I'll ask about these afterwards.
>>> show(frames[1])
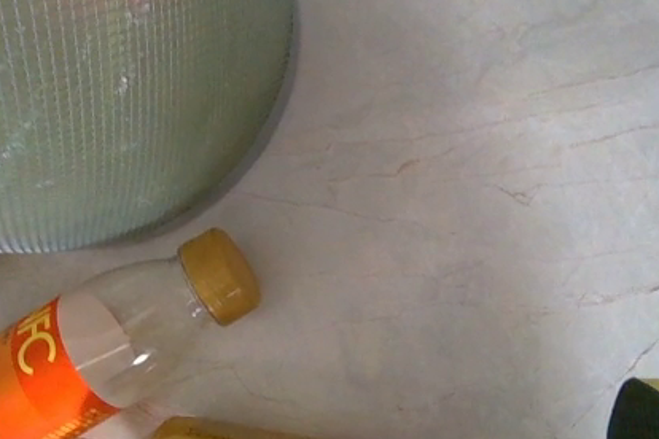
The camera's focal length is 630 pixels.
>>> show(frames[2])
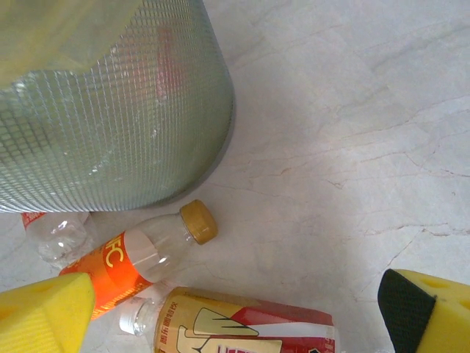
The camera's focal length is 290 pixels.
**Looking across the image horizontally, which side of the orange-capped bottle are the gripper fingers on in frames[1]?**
Right.

